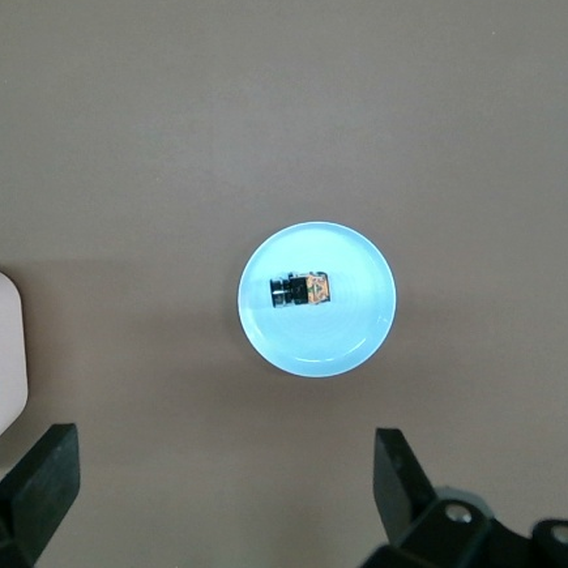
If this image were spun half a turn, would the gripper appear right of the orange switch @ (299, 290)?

yes

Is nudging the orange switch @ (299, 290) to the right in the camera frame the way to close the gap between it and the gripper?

no

